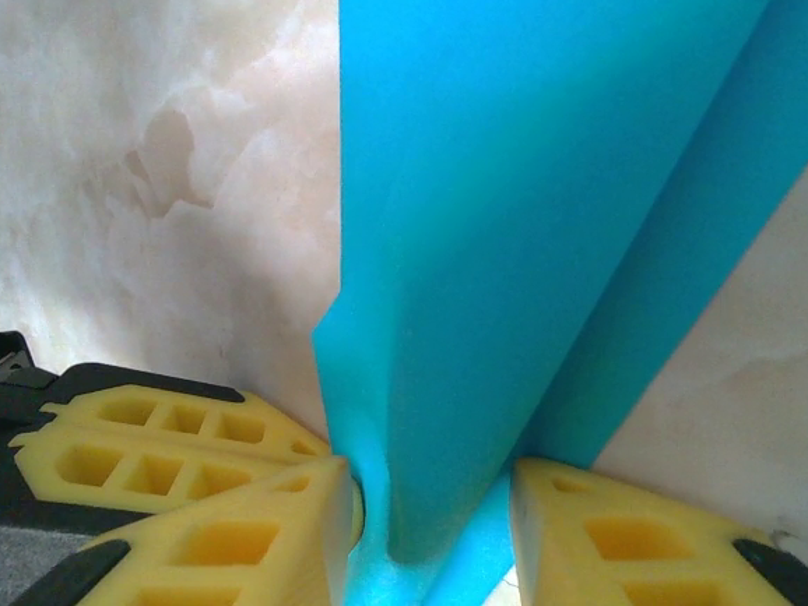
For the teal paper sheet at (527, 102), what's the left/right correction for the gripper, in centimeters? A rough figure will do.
1 centimeter right
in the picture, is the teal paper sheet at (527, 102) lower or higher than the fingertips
higher
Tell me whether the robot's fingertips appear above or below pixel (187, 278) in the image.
below
